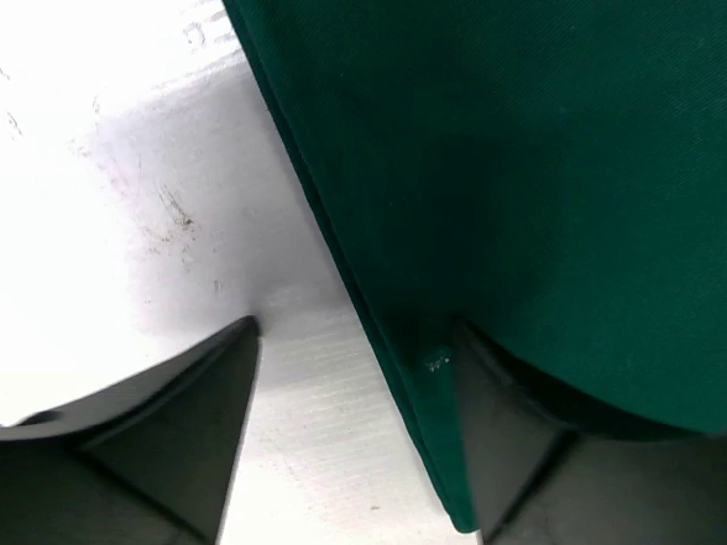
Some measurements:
Identify whichever of the spot at x=83, y=430 and the spot at x=424, y=278 lies farther from the camera. the spot at x=424, y=278
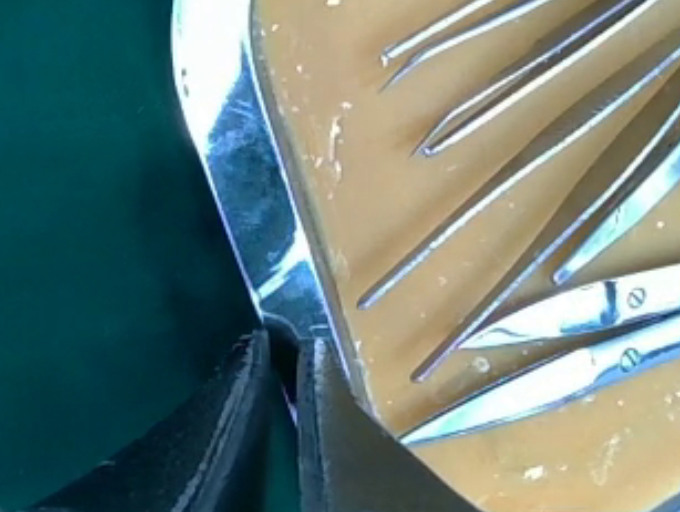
Identify whichever of the spot at x=244, y=382 and the spot at x=499, y=222 lies farther from the camera. the spot at x=499, y=222
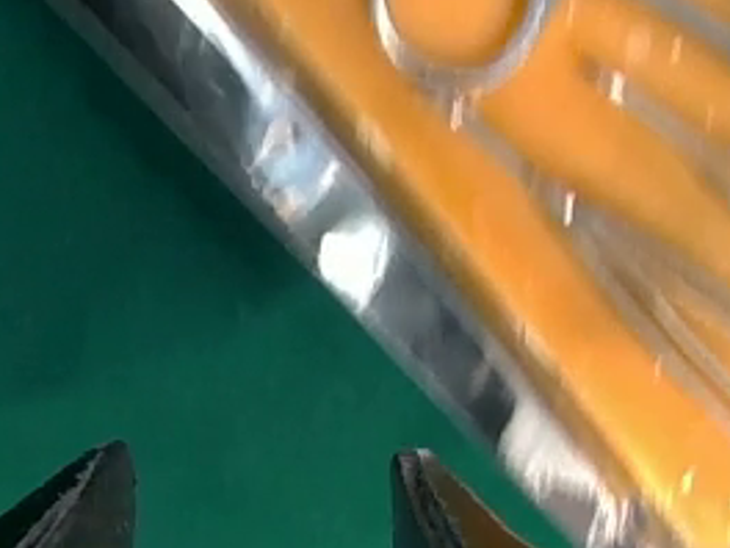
Identify whichever of the spot at x=399, y=236 and the spot at x=15, y=244 lies farther from the camera. the spot at x=399, y=236
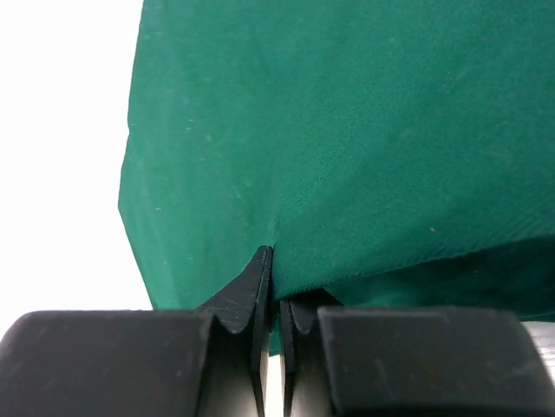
Identify whichever of the spot at x=340, y=55 and the spot at x=270, y=169 lies farther from the camera. the spot at x=270, y=169
